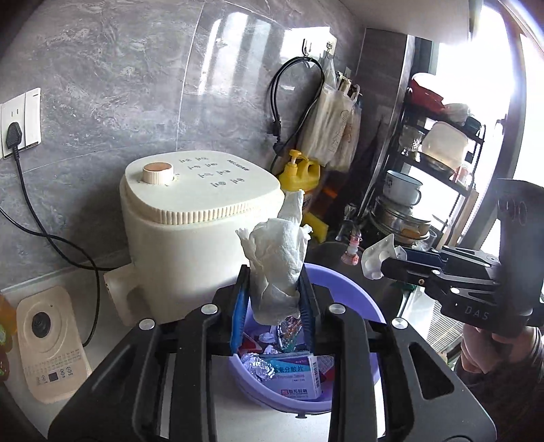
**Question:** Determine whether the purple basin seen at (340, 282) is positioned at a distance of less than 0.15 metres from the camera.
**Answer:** No.

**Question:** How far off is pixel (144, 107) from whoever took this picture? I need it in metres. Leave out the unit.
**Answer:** 0.26

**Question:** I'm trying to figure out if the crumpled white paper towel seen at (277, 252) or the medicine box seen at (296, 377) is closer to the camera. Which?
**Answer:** crumpled white paper towel

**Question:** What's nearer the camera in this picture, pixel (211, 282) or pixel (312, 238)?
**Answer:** pixel (211, 282)

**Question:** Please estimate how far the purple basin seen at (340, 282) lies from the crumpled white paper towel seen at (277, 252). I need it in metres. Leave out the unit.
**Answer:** 0.20

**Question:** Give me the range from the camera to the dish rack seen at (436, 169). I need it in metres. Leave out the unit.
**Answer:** 0.47

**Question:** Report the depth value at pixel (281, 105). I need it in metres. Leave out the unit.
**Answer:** 0.46

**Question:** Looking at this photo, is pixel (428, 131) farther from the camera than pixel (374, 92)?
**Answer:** No.

